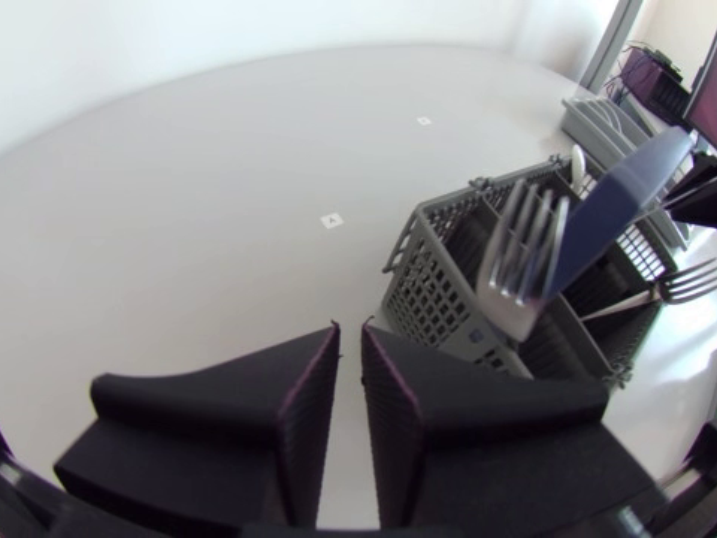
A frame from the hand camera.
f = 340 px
Question: What's the depth to the spot at pixel (387,217), in mm? Roughly is fine. Leave out the unit.
Answer: 330

Question: Could you work out the distance between the spot at pixel (513,169) and the spot at pixel (235,147), in mm? Roughly is fine. Leave out the unit.
Answer: 360

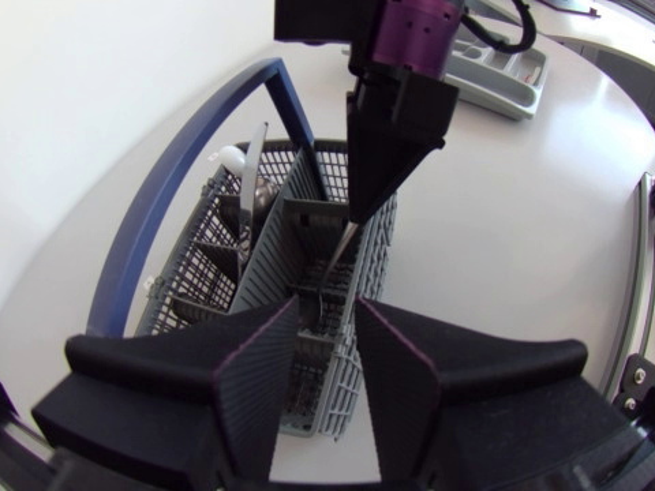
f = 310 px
Question: What's the depth to the spot at pixel (511,265), in mm? Roughly is fine. Leave out the unit.
Answer: 284

Question: Could you work out the distance between the spot at pixel (306,220) and the spot at pixel (313,147), in mm? Roughly is fine. Leave out the unit.
Answer: 64

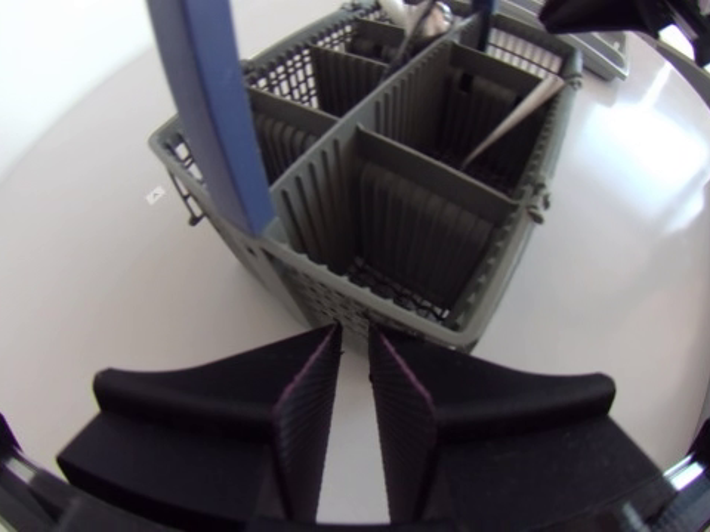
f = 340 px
Question: What's the depth to the spot at pixel (531,387), in mm? Roughly is fine. Leave out the unit.
Answer: 47

Question: Could you work out the distance between the spot at pixel (394,101) and the spot at pixel (531,387), in mm? Roughly is fine. Leave out the unit.
Answer: 150

